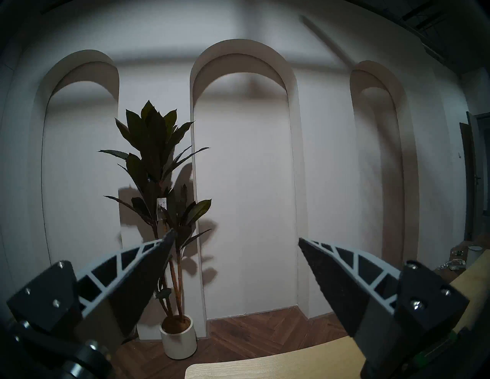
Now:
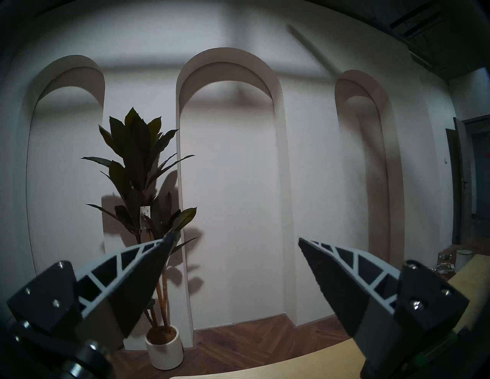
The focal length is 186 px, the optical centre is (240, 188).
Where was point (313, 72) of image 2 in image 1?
[327, 63]
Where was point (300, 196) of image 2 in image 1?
[315, 189]
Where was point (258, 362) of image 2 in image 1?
[270, 353]
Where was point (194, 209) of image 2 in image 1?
[209, 201]
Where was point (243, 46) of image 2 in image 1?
[256, 37]
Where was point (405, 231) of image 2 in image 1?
[419, 226]
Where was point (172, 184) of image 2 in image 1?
[187, 176]
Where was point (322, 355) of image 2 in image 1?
[339, 345]
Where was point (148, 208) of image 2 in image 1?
[164, 200]
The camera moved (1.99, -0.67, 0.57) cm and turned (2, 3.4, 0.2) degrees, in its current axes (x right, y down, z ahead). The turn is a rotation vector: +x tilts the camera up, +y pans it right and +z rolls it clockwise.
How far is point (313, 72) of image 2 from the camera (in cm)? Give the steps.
Match in image 1: (327, 63)
Lens distortion: too large to triangulate
Depth ≈ 145.2 cm
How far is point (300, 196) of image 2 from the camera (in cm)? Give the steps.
Match in image 1: (315, 189)
Lens distortion: small
Without the rotation = (315, 189) rotated by (-2, -3.4, -0.2) degrees = (303, 195)
Shift in x = 303 − 300 = 3 px, too small to triangulate
Depth ≈ 137.0 cm
